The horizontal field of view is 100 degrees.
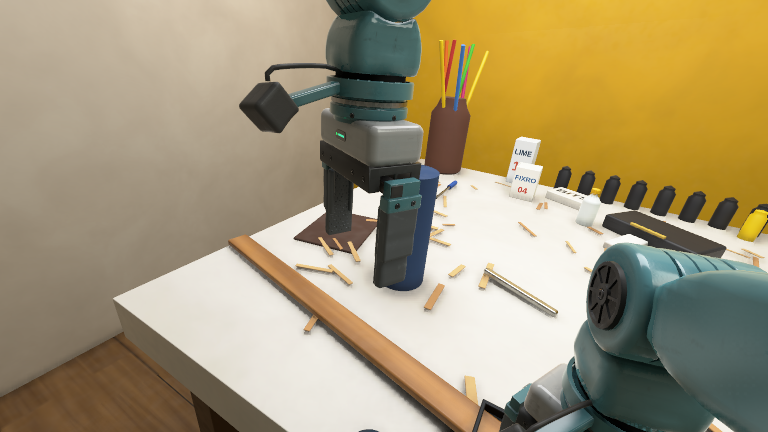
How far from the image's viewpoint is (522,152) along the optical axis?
4.720 feet

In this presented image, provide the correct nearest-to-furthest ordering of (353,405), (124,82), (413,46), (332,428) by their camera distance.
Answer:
(413,46) < (332,428) < (353,405) < (124,82)

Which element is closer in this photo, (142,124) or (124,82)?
(124,82)

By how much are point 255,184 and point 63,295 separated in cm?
94.4

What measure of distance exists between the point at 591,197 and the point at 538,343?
69.9 centimetres

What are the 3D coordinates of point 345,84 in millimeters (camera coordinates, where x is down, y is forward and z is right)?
(-94, 233, -28)

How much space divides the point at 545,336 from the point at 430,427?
12.20 inches

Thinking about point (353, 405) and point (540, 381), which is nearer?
point (540, 381)

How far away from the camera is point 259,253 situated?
77.5 cm

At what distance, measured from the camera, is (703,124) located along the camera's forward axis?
1577mm

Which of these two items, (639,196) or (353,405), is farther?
(639,196)

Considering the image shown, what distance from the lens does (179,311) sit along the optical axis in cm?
61.0

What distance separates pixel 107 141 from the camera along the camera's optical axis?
1232mm

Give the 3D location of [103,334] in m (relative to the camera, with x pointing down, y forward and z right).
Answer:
(0.513, 1.407, -1.215)

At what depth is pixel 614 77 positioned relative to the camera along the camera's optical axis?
168.7 centimetres

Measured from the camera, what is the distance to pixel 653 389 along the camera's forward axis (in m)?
0.18

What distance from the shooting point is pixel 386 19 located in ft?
0.73

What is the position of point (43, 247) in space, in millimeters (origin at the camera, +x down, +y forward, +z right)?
(112, 1156, -1212)

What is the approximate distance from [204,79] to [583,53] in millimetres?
1902

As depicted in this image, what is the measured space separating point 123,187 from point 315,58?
4.222 ft

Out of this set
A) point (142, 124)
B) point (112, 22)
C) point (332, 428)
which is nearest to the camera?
point (332, 428)

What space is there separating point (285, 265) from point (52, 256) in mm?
1082

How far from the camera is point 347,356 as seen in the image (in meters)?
0.55
